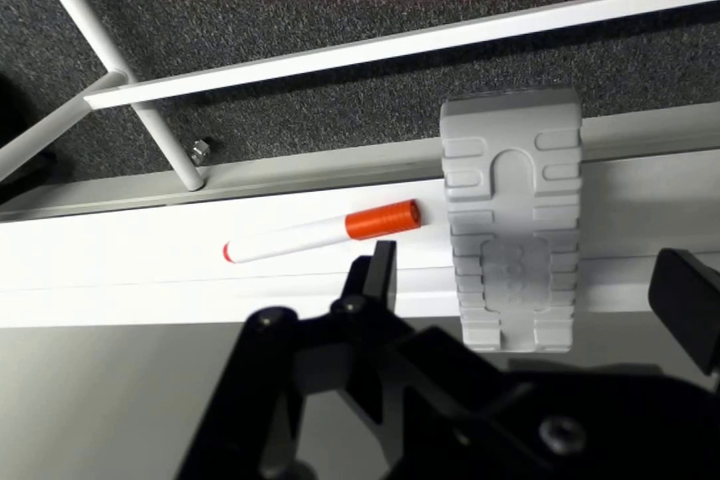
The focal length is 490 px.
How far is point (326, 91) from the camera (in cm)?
104.2
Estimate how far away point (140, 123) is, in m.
1.120
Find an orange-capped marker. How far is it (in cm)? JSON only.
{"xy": [322, 231], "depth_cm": 28.7}
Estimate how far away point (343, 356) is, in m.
0.115
